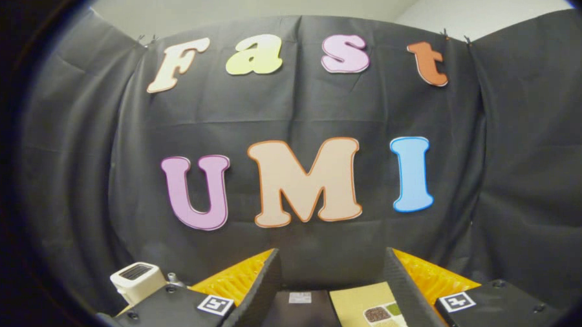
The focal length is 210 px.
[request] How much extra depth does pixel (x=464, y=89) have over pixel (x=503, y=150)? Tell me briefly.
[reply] Around 14.0 centimeters deeper.
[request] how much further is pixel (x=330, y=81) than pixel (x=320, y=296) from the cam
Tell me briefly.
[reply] 32.3 centimeters behind.
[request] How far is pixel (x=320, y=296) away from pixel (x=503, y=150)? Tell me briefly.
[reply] I'd say 94.8 centimeters.
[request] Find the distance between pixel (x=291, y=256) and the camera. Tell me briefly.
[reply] 66.7 centimeters or so.
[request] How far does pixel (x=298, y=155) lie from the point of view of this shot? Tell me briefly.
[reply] Around 68.8 centimeters.
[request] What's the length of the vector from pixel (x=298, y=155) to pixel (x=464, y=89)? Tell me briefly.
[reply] It comes to 86.5 centimeters.
